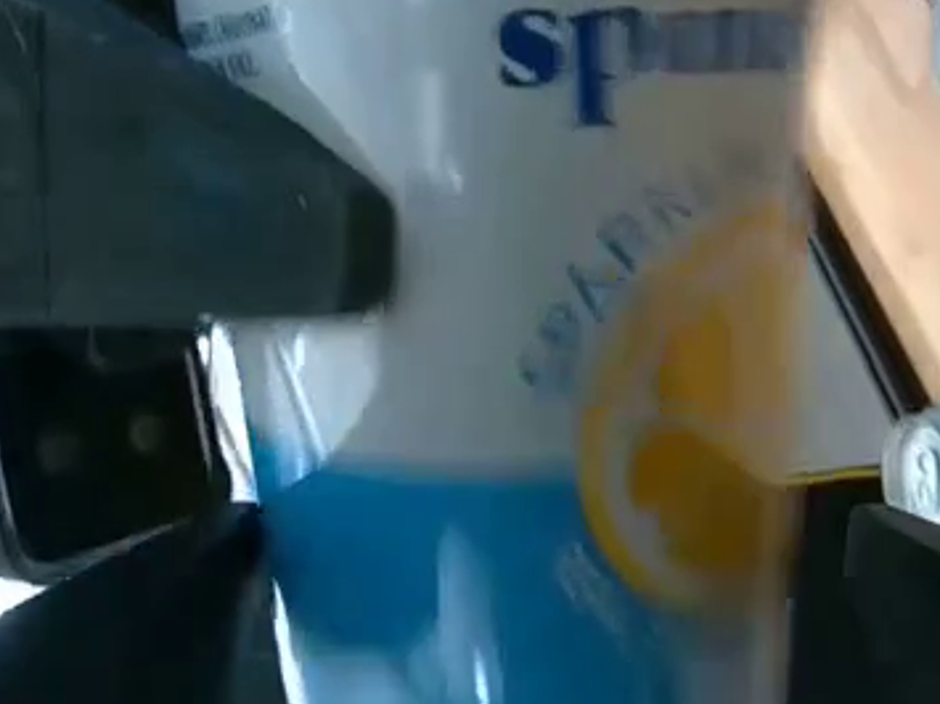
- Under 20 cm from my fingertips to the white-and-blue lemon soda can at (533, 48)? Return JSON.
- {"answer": true}
